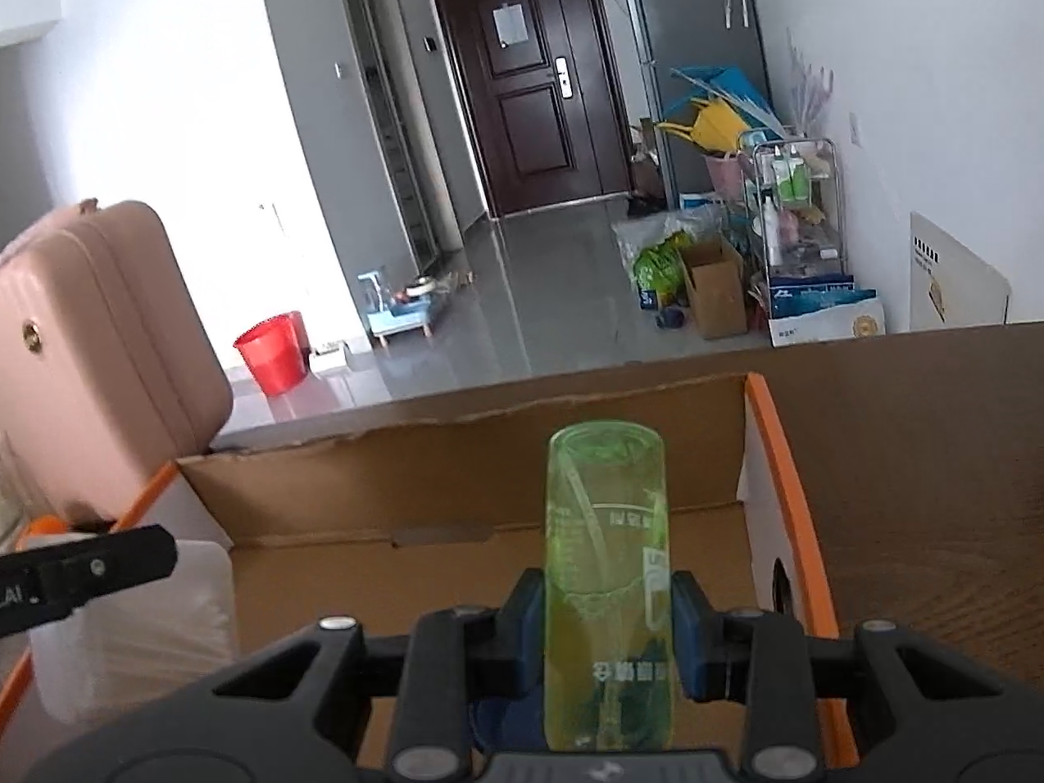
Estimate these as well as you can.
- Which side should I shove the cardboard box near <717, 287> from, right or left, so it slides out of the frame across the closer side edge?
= left
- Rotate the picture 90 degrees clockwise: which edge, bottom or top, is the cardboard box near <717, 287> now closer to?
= bottom
